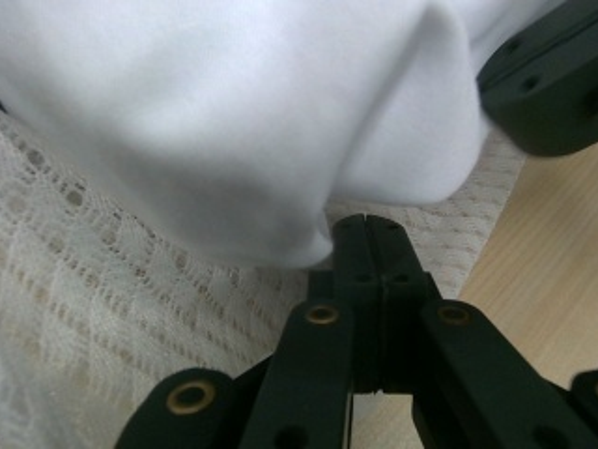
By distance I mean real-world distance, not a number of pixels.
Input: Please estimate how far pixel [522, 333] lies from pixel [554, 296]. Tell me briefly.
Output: Roughly 0.8 inches.
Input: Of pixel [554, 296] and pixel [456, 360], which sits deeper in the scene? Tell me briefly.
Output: Pixel [554, 296], by depth.
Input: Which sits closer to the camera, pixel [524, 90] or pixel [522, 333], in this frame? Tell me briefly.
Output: Pretty sure it's pixel [524, 90].
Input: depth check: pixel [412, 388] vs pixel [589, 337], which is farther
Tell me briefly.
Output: Pixel [589, 337] is farther.
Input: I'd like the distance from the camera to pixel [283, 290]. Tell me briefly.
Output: The depth is 3.9 inches.
